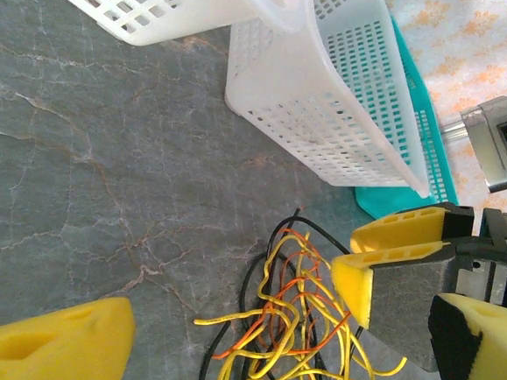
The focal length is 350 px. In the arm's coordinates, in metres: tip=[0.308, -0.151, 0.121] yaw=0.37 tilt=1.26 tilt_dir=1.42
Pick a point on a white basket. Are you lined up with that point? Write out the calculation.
White basket: pixel (143, 9)
Going straight down, the gripper lands at: (69, 337)
Gap right in the image: about -0.032 m, after correcting for the viewing angle (in raw pixels, the point is right of the landing spot)
Gap up in the image: about 0.150 m
Image right, in the arm's axes = (cos(yaw), sin(yaw)) = (cos(0.37), sin(0.37)) = (0.932, 0.362)
Image up, in the arm's axes = (-sin(yaw), cos(yaw)) = (-0.362, 0.932)
Move = gap right * image right + gap up * image up = -0.032 * (0.932, 0.362) + 0.150 * (-0.362, 0.932) = (-0.084, 0.128) m
New position = tip + move = (0.308, -0.151) + (-0.084, 0.128) = (0.224, -0.023) m
Distance to move = sqrt((-0.084)^2 + 0.128^2) = 0.153 m
Lined up (within 0.02 m)? 0.153 >= 0.02, so no
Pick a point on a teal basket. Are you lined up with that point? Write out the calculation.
Teal basket: pixel (378, 201)
Going straight down, the gripper lands at: (69, 337)
Gap right in the image: about 0.327 m
Gap up in the image: about 0.191 m
Image right, in the arm's axes = (cos(yaw), sin(yaw)) = (cos(0.37), sin(0.37)) = (0.932, 0.362)
Image up, in the arm's axes = (-sin(yaw), cos(yaw)) = (-0.362, 0.932)
Move = gap right * image right + gap up * image up = 0.327 * (0.932, 0.362) + 0.191 * (-0.362, 0.932) = (0.236, 0.296) m
New position = tip + move = (0.308, -0.151) + (0.236, 0.296) = (0.544, 0.145) m
Distance to move = sqrt(0.236^2 + 0.296^2) = 0.379 m
Lined up (within 0.02 m)? 0.379 >= 0.02, so no
